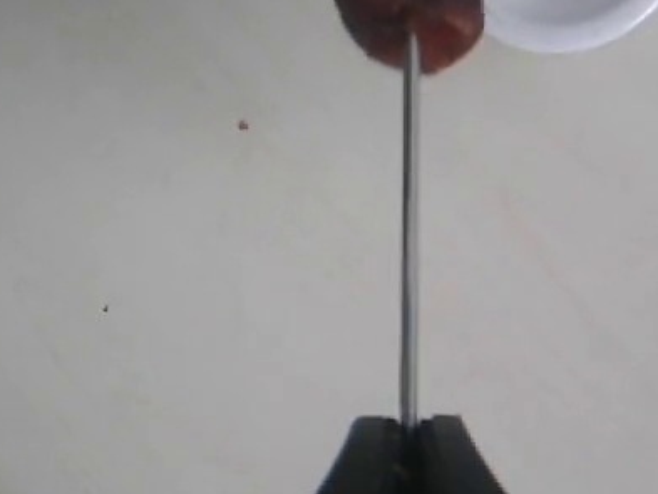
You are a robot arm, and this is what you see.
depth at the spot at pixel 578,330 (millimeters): 215
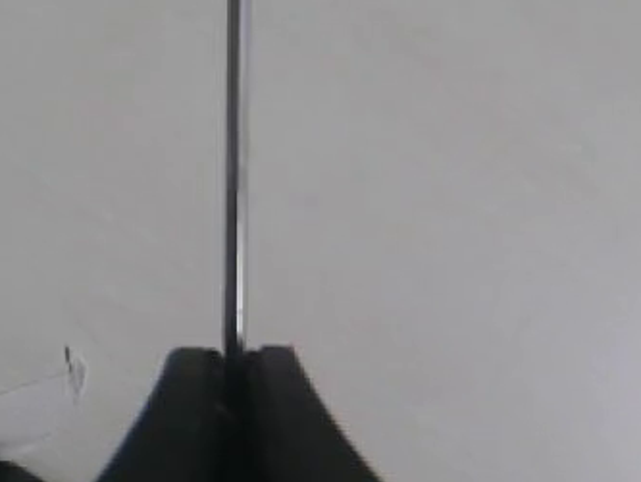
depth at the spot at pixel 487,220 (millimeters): 279
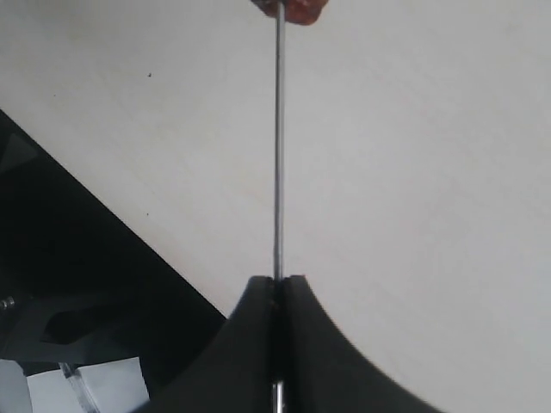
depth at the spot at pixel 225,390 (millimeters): 66
